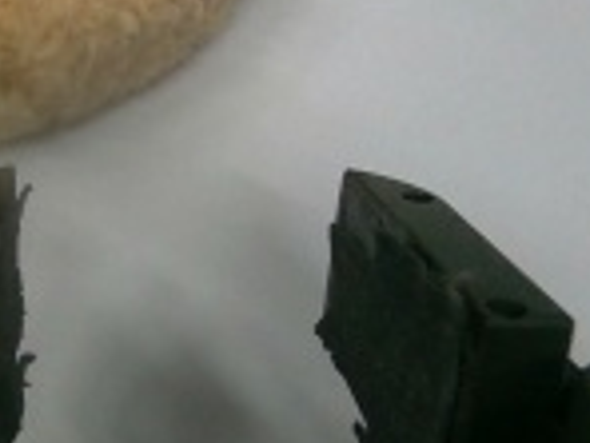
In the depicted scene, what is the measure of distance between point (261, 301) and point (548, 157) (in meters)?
0.06

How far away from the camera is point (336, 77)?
160 millimetres

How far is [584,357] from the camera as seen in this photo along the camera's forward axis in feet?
0.47

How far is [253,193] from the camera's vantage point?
0.15m

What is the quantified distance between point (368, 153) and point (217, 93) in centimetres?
2.8

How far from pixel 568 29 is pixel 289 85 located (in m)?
0.05

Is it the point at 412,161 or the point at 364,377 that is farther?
the point at 412,161

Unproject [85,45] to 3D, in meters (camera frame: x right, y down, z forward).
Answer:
(-0.031, -0.026, 0.124)

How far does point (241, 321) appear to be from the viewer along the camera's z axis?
13.6 centimetres

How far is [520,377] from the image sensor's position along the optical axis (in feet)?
0.25

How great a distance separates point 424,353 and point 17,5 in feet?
0.25

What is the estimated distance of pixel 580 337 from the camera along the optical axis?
146mm

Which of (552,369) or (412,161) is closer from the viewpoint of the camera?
(552,369)

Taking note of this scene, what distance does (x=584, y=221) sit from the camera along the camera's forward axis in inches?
6.12

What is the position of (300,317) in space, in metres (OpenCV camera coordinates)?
(0.000, 0.015, 0.138)

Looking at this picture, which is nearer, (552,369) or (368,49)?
(552,369)

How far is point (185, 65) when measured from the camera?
0.508 ft

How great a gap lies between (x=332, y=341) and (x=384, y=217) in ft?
0.07

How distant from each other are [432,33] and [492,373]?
0.10 m

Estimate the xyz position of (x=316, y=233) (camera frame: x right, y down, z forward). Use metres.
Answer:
(0.003, 0.002, 0.145)

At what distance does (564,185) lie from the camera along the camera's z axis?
0.16 metres
